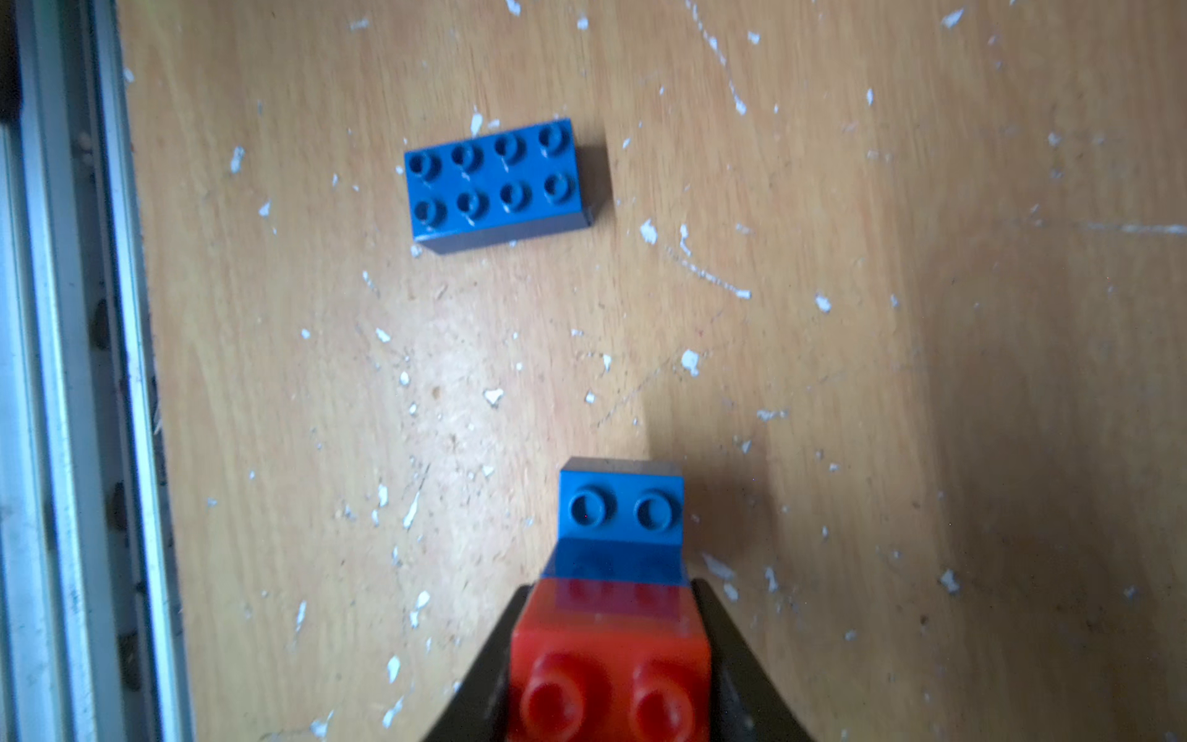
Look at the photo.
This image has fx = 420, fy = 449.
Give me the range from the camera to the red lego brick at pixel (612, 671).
Maybe 6.7cm.

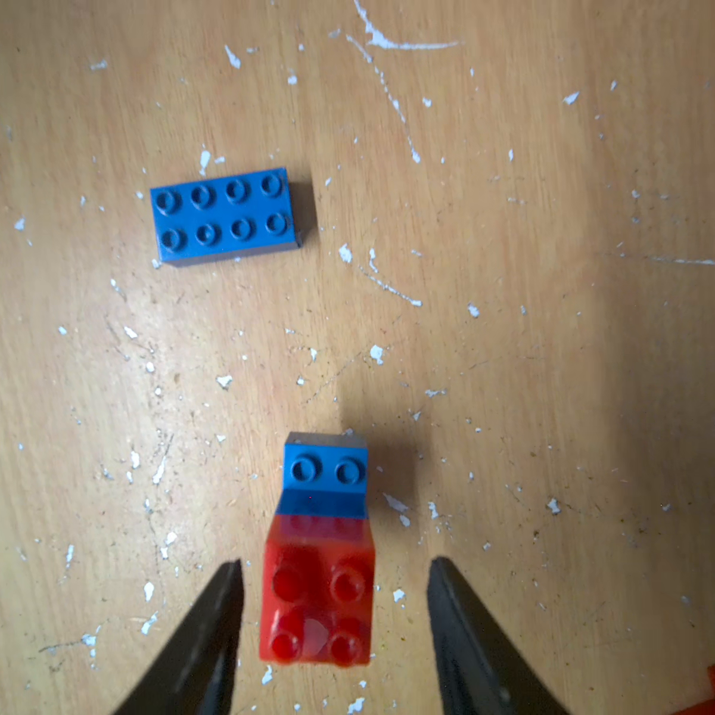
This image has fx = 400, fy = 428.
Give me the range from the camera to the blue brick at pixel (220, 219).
Maybe 18.1cm.

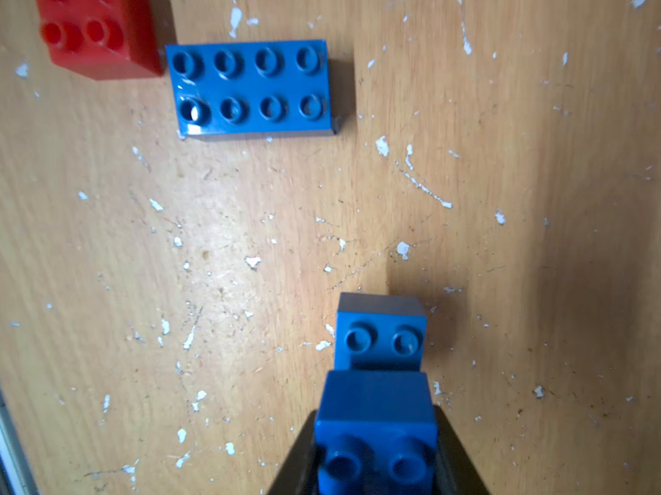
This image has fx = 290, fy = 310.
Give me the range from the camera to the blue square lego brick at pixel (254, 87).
Maybe 11.8cm.

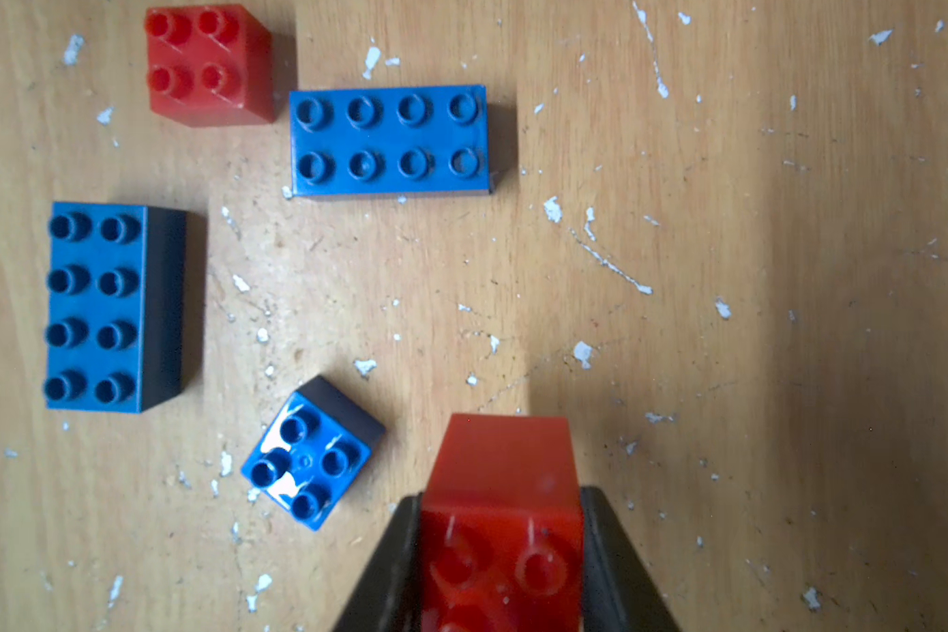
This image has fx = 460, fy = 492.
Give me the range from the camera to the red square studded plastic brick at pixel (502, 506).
Maybe 8.6cm.

